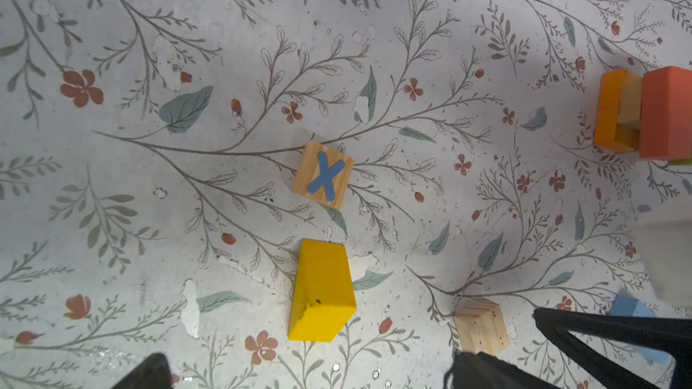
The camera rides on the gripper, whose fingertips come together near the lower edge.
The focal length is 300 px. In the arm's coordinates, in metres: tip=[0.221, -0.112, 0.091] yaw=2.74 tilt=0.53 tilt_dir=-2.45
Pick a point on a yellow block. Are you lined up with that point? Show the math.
Yellow block: pixel (323, 297)
Going straight down, the gripper lands at: (273, 289)
Gap right in the image ≈ 0.025 m
Gap up in the image ≈ 0.001 m
Image right, in the arm's axes = (cos(yaw), sin(yaw)) = (cos(2.74), sin(2.74)) = (-0.920, 0.391)
Image up, in the arm's axes = (-sin(yaw), cos(yaw)) = (-0.391, -0.920)
Move = gap right * image right + gap up * image up = 0.025 * (-0.920, 0.391) + 0.001 * (-0.391, -0.920) = (-0.023, 0.009) m
New position = tip + move = (0.221, -0.112) + (-0.023, 0.009) = (0.198, -0.103) m
Length of the move = sqrt((-0.023)^2 + 0.009^2) = 0.025 m
Lined up (within 0.02 m)? 0.025 >= 0.02, so no
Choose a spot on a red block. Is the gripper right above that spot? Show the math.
Red block: pixel (670, 83)
Going straight down, the gripper lands at: (273, 289)
Gap right in the image ≈ 0.278 m
Gap up in the image ≈ 0.126 m
Image right, in the arm's axes = (cos(yaw), sin(yaw)) = (cos(2.74), sin(2.74)) = (-0.920, 0.391)
Image up, in the arm's axes = (-sin(yaw), cos(yaw)) = (-0.391, -0.920)
Move = gap right * image right + gap up * image up = 0.278 * (-0.920, 0.391) + 0.126 * (-0.391, -0.920) = (-0.305, -0.007) m
New position = tip + move = (0.221, -0.112) + (-0.305, -0.007) = (-0.084, -0.119) m
Length of the move = sqrt((-0.305)^2 + (-0.007)^2) = 0.305 m
Lined up (within 0.02 m)? 0.305 >= 0.02, so no
